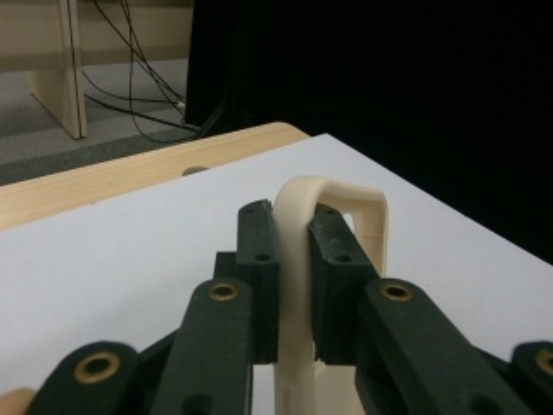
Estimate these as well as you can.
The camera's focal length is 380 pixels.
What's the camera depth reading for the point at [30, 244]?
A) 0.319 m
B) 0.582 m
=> A) 0.319 m
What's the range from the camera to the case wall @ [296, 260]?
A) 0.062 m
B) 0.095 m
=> B) 0.095 m
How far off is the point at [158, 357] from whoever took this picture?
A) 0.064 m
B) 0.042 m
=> A) 0.064 m
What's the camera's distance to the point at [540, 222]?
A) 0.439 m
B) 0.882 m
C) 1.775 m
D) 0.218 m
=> B) 0.882 m
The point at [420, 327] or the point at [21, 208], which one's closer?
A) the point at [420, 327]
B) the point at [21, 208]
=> A) the point at [420, 327]
